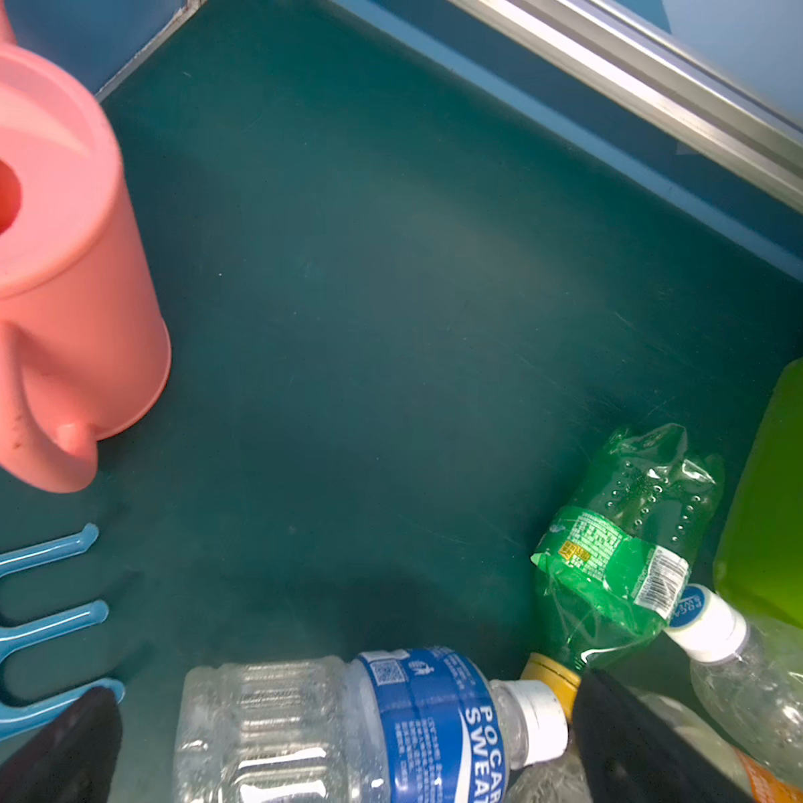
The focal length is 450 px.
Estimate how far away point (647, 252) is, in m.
0.35
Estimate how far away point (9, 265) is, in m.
0.13
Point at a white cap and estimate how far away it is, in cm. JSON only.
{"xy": [706, 628], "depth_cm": 22.1}
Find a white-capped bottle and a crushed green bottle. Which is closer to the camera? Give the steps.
White-capped bottle: at (381, 729), depth ≈ 16.4 cm
Crushed green bottle: at (617, 547), depth ≈ 23.3 cm
Compare the depths: 16.4 < 23.3
Closer: white-capped bottle
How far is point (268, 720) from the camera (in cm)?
16.2
